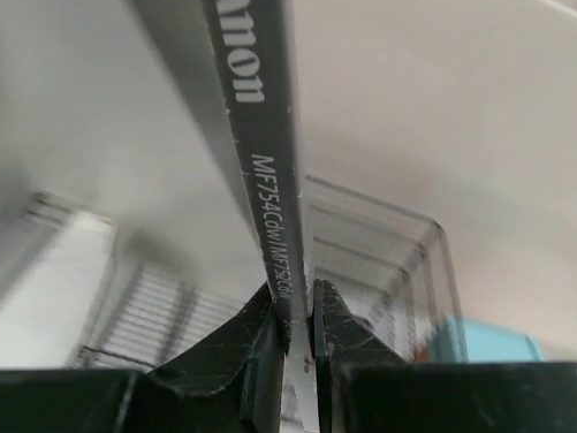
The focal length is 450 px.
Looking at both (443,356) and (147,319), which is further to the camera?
(147,319)

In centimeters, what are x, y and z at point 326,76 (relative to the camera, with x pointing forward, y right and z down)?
(58.7, 5.0, -18.0)

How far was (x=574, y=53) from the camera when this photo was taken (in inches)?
20.15

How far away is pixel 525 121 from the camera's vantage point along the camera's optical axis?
1.886ft

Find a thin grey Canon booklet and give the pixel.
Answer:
(257, 95)

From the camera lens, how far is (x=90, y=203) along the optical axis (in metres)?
0.809

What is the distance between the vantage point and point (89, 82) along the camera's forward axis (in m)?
0.655

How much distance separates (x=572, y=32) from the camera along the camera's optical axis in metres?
0.499

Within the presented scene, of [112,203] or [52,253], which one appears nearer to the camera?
[52,253]

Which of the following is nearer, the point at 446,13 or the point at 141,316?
the point at 446,13

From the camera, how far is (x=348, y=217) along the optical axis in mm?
719

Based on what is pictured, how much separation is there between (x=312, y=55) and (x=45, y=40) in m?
0.359

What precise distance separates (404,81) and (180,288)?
464 millimetres

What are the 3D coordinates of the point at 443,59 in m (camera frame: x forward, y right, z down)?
(0.544, 0.189, -0.191)

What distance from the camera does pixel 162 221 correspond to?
0.798m

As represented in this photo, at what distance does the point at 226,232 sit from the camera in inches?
31.41

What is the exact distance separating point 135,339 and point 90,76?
373 mm

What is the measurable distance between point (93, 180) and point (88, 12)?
278 millimetres
